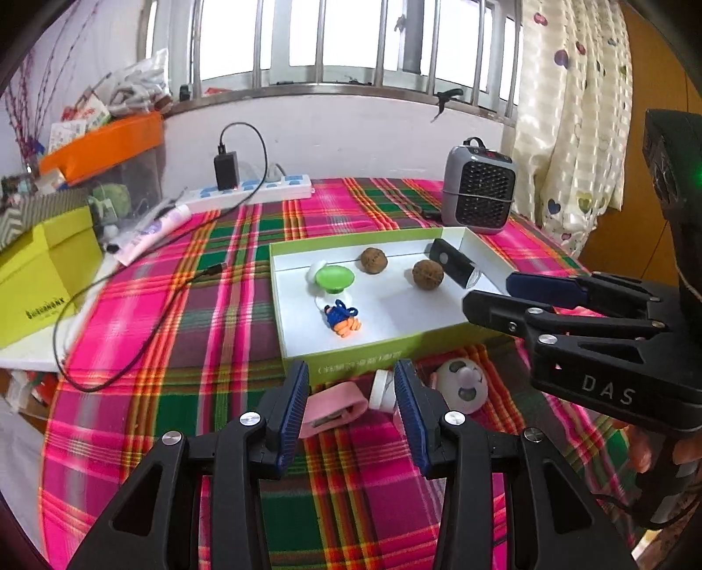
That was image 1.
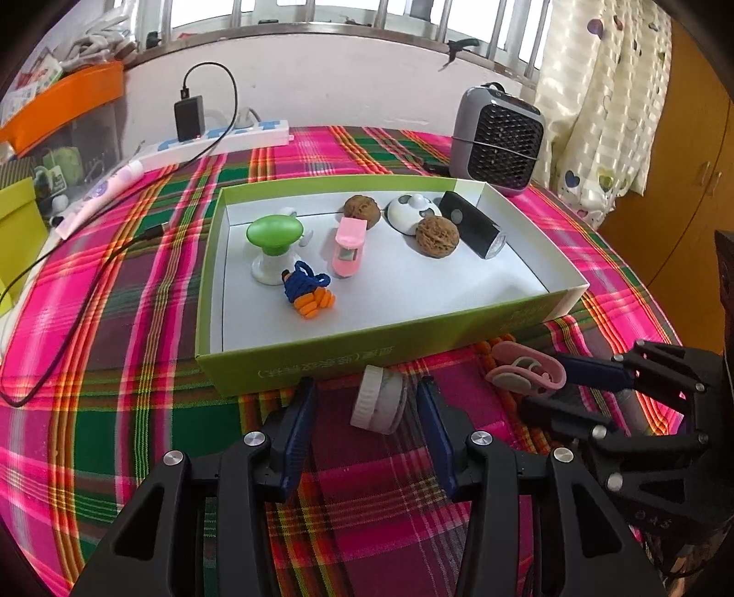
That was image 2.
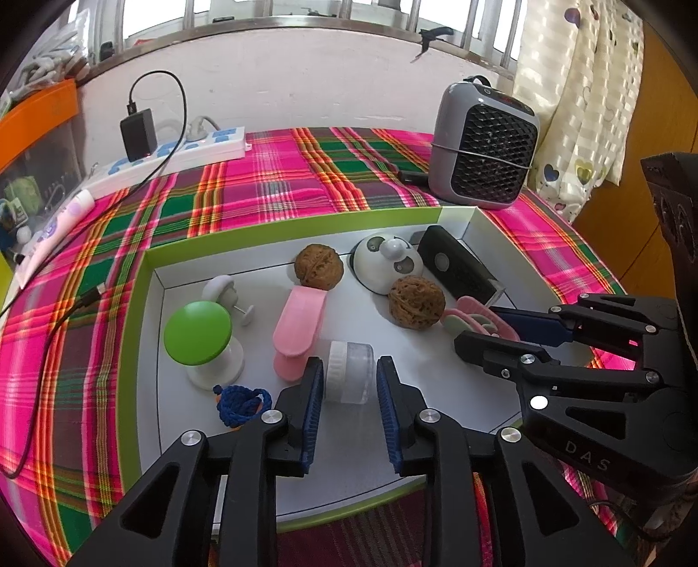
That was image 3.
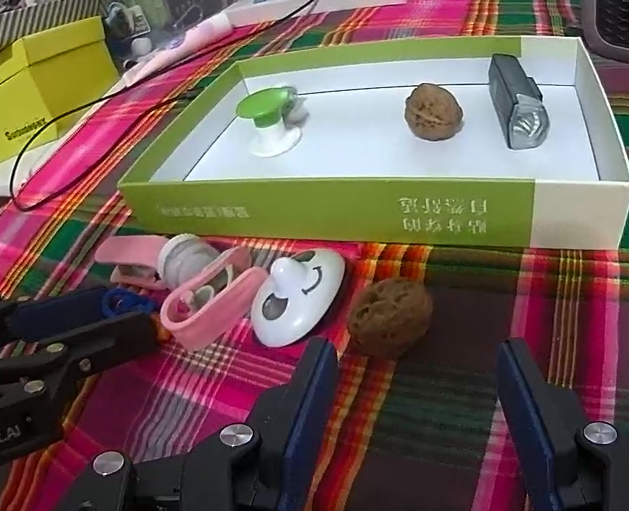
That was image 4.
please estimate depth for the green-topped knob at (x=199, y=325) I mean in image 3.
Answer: 10.3 cm
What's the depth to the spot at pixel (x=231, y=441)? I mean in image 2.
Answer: 10.4 cm
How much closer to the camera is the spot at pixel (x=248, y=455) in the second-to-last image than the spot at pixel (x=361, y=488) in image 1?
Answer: 7.1 cm
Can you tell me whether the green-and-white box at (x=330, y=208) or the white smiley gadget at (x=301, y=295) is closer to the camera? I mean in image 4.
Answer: the white smiley gadget
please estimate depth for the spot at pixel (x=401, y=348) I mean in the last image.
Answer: 14.2 cm
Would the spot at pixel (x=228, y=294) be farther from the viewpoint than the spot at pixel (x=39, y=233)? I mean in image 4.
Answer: nope
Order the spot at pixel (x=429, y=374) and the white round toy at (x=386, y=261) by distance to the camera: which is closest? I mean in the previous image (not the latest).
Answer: the spot at pixel (x=429, y=374)
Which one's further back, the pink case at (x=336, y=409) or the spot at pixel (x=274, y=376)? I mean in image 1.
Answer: the spot at pixel (x=274, y=376)
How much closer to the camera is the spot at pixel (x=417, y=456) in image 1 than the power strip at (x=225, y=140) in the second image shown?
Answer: 23.1 cm
